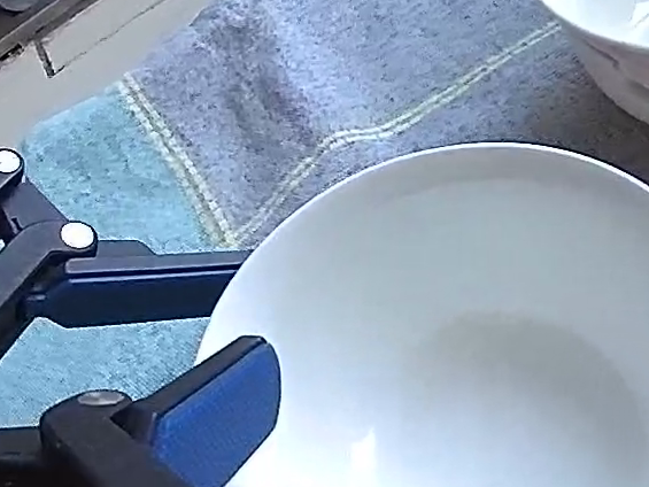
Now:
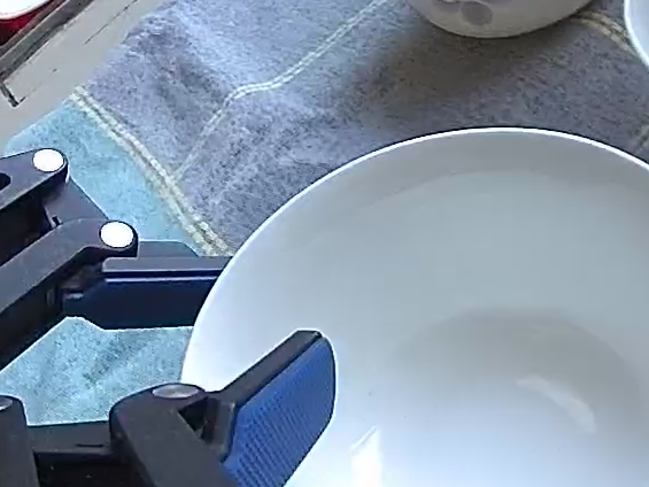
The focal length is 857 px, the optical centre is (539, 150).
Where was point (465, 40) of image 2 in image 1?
out of view
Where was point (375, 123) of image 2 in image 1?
hidden
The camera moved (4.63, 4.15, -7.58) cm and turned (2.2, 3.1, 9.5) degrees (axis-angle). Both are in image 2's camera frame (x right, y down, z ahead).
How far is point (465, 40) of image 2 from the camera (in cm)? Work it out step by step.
Same point in image 1: out of view, so can't triangulate
Estimated depth ≈ 33.0 cm
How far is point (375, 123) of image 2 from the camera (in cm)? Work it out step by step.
Same point in image 1: hidden, so can't triangulate
Estimated depth ≈ 31.3 cm
